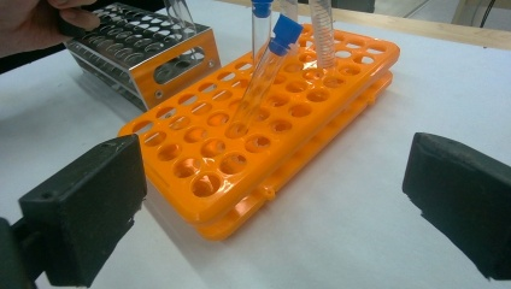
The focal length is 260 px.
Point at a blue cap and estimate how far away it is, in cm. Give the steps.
Pixel: (288, 29)
Edge pixels: (275, 53), (291, 21)
Size in the image = √((291 - 275)² + (53 - 21)²) = 36 px
True size ≈ 2.0 cm
Distance = focal length × true size / size in the image = 260 × 2.0 / 36 = 14.4 cm
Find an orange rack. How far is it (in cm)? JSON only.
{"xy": [217, 175], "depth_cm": 16.6}
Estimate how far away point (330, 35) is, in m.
0.215
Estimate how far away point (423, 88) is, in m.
0.272
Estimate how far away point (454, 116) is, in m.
0.237
